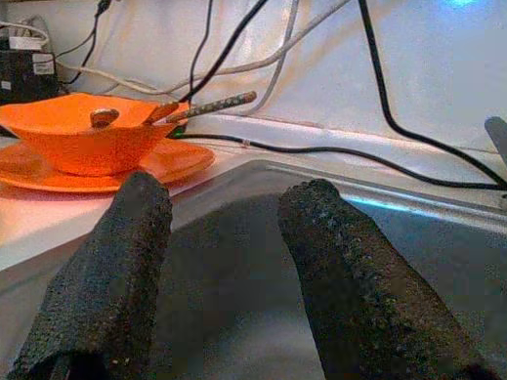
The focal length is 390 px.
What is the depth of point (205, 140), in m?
0.53
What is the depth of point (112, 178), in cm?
37.0
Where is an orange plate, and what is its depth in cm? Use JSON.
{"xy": [15, 165], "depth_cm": 38.7}
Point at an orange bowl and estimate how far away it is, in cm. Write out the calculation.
Pixel: (63, 136)
Endpoints: (1, 125), (159, 142)
Apparent span = √((159 - 1)² + (142 - 125)²) = 159 px
True span ≈ 13.7 cm
Depth = focal length · true span / apparent span = 390 · 13.7 / 159 = 33.6 cm
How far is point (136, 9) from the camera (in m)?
0.60
